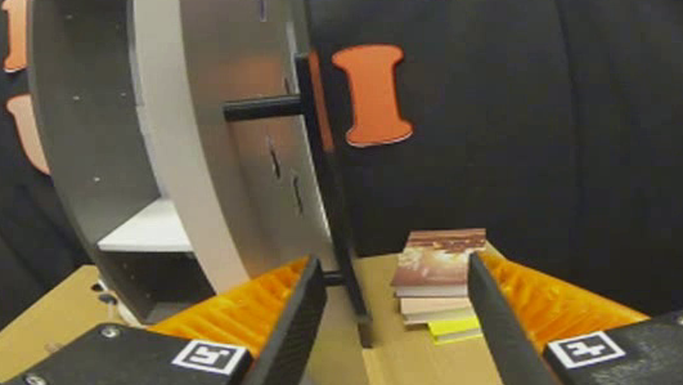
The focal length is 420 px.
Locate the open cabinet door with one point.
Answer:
(203, 56)

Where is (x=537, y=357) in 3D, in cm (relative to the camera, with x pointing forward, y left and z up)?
(8.2, -4.3, -4.7)

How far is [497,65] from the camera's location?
100.8 centimetres

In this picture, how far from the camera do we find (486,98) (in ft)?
3.383

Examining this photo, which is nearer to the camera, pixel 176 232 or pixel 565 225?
pixel 176 232

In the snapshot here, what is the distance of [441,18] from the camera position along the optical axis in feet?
3.233

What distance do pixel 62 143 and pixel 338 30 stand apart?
0.763 metres

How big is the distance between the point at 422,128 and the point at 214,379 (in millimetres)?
1038

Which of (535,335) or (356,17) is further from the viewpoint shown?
(356,17)

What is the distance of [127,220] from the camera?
71.6cm

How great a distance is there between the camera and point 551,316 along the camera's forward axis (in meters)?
0.097

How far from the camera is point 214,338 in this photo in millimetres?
100

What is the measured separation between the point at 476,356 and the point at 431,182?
0.604 m

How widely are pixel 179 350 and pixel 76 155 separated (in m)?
0.623

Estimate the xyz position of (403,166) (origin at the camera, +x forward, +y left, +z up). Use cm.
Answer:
(108.7, -16.5, 7.6)

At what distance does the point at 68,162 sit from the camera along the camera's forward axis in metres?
0.538

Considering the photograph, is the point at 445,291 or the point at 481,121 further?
the point at 481,121

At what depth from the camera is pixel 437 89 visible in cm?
103.0
